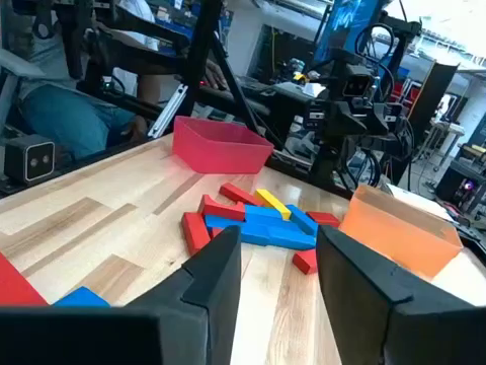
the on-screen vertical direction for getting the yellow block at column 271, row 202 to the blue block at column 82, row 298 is down
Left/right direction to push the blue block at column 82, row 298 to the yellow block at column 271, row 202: right.
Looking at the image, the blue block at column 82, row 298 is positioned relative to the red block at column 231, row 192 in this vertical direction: down.
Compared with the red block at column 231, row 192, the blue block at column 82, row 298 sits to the left in the photo.
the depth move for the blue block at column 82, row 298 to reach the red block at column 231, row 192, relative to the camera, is farther
